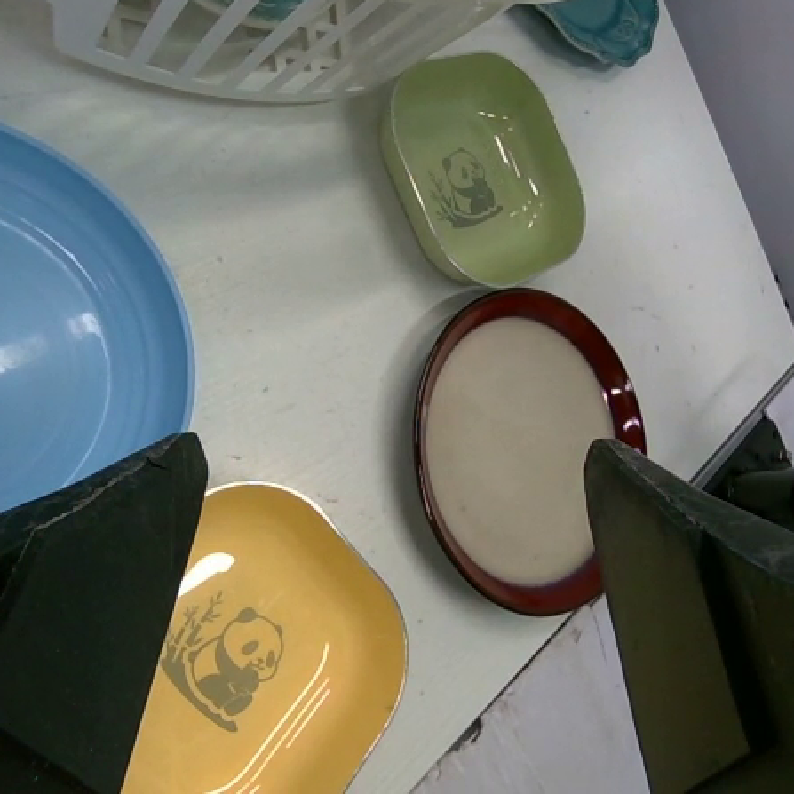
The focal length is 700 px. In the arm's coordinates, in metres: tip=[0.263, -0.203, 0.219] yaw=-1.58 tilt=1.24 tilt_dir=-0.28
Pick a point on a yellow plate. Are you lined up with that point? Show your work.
Yellow plate: at (251, 652)
Going straight down, the gripper lands at: (130, 506)
Offset right in the picture: about 0.061 m
Offset up in the picture: about -0.064 m
Picture right, in the arm's axes = (cos(yaw), sin(yaw)) = (cos(-1.58), sin(-1.58)) = (-0.009, -1.000)
Picture up, in the arm's axes = (-sin(yaw), cos(yaw)) = (1.000, -0.009)
Move = offset right * picture right + offset up * picture up = 0.061 * (-0.009, -1.000) + (-0.064) * (1.000, -0.009) = (-0.065, -0.060) m
Goal = tip + move = (0.263, -0.203) + (-0.065, -0.060) = (0.198, -0.263) m
Length of the move = sqrt((-0.065)^2 + (-0.060)^2) = 0.088 m
Lined up (within 0.02 m)? 0.088 >= 0.02, so no
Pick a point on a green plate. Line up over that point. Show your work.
Green plate: at (484, 162)
Going straight down, the gripper lands at: (130, 506)
Offset right in the picture: about 0.201 m
Offset up in the picture: about 0.237 m
Picture right, in the arm's axes = (cos(yaw), sin(yaw)) = (cos(-1.58), sin(-1.58)) = (-0.009, -1.000)
Picture up, in the arm's axes = (-sin(yaw), cos(yaw)) = (1.000, -0.009)
Move = offset right * picture right + offset up * picture up = 0.201 * (-0.009, -1.000) + 0.237 * (1.000, -0.009) = (0.235, -0.203) m
Goal = tip + move = (0.263, -0.203) + (0.235, -0.203) = (0.498, -0.406) m
Length of the move = sqrt(0.235^2 + (-0.203)^2) = 0.311 m
Lined up to begin with (within 0.02 m)? 0.311 >= 0.02, so no
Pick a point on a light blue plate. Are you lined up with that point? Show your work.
Light blue plate: at (6, 334)
Going straight down, the gripper lands at: (130, 506)
Offset right in the picture: about -0.058 m
Offset up in the picture: about 0.066 m
Picture right, in the arm's axes = (cos(yaw), sin(yaw)) = (cos(-1.58), sin(-1.58)) = (-0.009, -1.000)
Picture up, in the arm's axes = (-sin(yaw), cos(yaw)) = (1.000, -0.009)
Move = offset right * picture right + offset up * picture up = -0.058 * (-0.009, -1.000) + 0.066 * (1.000, -0.009) = (0.067, 0.057) m
Goal = tip + move = (0.263, -0.203) + (0.067, 0.057) = (0.330, -0.146) m
Length of the move = sqrt(0.067^2 + 0.057^2) = 0.088 m
Lined up (within 0.02 m)? 0.088 >= 0.02, so no
